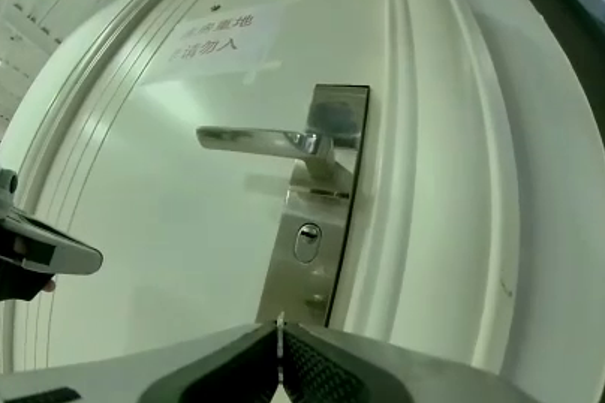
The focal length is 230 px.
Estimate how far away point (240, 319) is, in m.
0.226
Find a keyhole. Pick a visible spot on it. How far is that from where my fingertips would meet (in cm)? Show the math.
Where the fingertips would meet: pixel (267, 323), depth: about 10.7 cm
Keyhole: pixel (309, 237), depth: about 22.1 cm
Forward = object depth - fingertip depth = 22.1 - 10.7 = 11.4 cm
Right of the fingertips: about 3.4 cm
Down from the fingertips: about -3.3 cm
Total distance = sqrt(forward^2 + right^2 + down^2) = sqrt(11.4^2 + 3.4^2 + (-3.3)^2) = 12.3 cm
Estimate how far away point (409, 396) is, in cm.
4.9
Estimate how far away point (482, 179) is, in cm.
15.1
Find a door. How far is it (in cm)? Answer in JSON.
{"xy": [159, 65], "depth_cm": 42.4}
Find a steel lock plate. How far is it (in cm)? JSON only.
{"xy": [301, 285], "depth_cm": 21.2}
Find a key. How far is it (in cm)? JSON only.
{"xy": [280, 330], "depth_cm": 10.0}
